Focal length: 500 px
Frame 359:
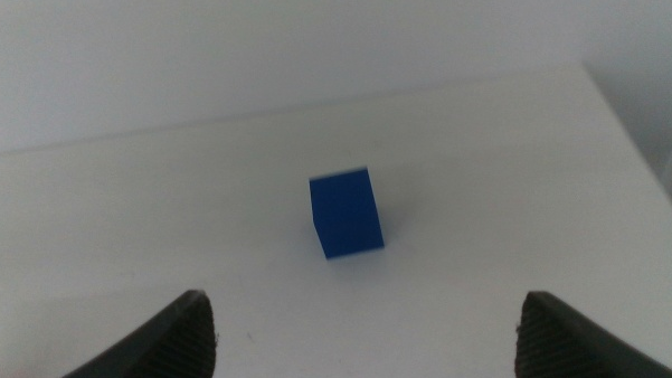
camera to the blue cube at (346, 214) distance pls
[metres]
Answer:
0.383 meters.
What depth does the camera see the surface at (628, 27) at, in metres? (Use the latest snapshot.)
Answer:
0.532 meters.
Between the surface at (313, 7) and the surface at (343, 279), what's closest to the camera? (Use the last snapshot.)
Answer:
The surface at (343, 279).
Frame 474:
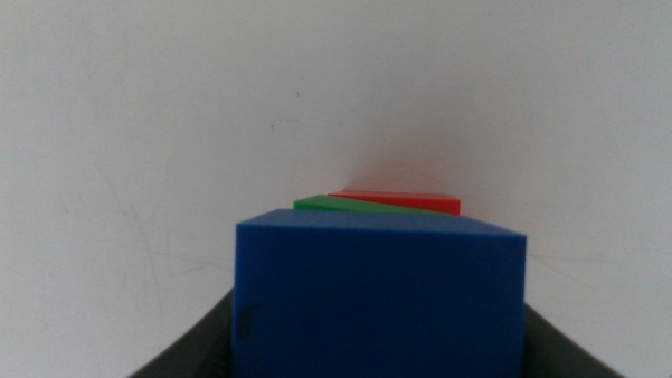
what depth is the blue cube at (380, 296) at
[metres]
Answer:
0.095 meters.
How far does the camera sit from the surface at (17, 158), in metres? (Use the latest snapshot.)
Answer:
0.249 meters.
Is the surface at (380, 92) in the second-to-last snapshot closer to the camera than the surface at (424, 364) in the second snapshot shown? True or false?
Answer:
False.
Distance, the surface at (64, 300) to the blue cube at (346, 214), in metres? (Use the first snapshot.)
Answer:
0.265 meters.
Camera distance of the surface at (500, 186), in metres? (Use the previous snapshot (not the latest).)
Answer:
0.445 meters.
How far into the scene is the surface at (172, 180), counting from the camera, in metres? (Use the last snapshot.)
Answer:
0.243 meters.
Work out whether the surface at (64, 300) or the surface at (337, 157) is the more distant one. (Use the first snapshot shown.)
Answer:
The surface at (337, 157).
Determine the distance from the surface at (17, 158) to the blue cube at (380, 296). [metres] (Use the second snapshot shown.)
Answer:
0.229 meters.
